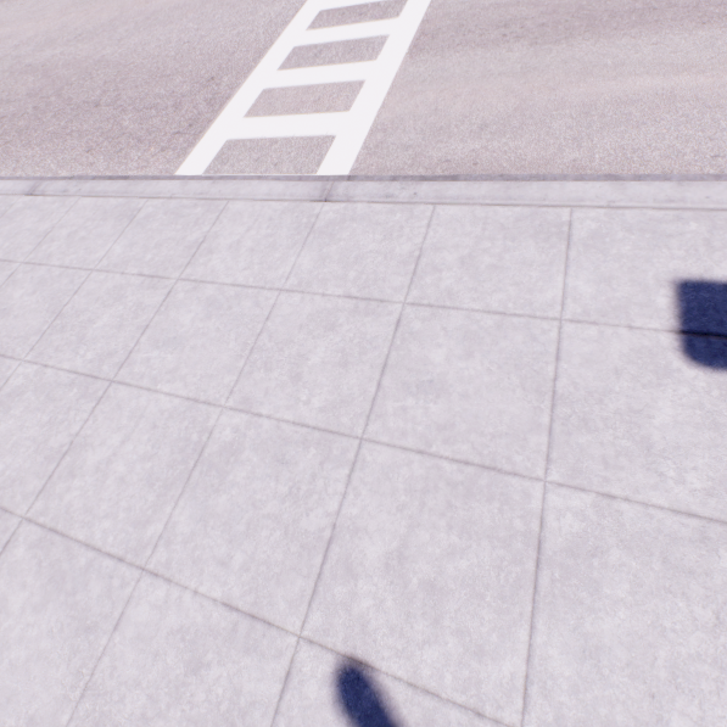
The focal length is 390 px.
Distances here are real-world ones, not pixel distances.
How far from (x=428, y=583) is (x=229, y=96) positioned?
26.0ft

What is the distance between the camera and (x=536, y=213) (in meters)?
3.53

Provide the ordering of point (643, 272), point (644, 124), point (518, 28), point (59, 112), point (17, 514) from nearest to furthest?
point (643, 272) < point (17, 514) < point (644, 124) < point (518, 28) < point (59, 112)

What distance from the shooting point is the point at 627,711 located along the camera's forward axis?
1872 mm

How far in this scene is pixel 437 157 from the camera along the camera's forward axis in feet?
15.3

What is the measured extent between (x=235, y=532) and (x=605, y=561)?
2.33 meters

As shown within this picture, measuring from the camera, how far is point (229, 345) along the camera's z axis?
3.62 m

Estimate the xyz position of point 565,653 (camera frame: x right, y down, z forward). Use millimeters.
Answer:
(1058, 1515, 2029)

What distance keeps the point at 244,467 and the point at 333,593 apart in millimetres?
1109

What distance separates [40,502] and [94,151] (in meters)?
6.43

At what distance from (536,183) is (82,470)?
15.8ft

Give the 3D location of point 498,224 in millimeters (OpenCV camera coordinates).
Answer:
(1257, -1289, 3574)

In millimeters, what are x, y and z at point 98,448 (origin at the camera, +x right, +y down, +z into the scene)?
(-2264, 727, 3392)

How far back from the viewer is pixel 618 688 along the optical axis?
1919mm

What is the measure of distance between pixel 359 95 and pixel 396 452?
5566 millimetres

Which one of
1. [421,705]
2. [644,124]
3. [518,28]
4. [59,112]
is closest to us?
[421,705]

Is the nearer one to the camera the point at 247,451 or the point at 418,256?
the point at 247,451

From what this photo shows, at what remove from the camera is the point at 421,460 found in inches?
106

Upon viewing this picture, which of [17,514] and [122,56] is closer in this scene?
[17,514]

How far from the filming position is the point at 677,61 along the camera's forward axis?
4523 millimetres

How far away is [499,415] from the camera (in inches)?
107

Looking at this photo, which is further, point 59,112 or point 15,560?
point 59,112

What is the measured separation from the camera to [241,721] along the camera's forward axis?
7.30 feet
